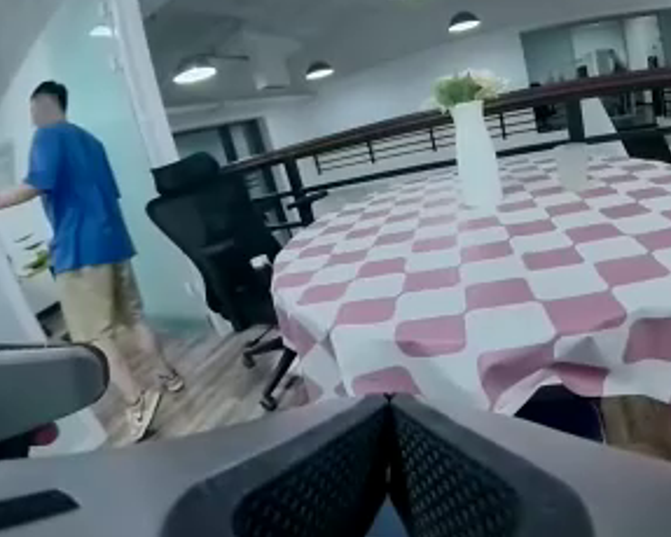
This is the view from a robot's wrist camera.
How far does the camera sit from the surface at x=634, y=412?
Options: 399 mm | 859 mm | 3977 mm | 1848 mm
859 mm
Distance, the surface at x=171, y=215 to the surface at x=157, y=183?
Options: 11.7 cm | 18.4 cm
18.4 cm
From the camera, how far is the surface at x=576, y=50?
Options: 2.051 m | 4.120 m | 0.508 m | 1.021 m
4.120 m
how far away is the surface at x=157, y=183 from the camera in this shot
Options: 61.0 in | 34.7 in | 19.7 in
61.0 in
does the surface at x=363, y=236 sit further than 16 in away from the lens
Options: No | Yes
Yes
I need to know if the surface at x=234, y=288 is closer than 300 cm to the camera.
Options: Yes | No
Yes
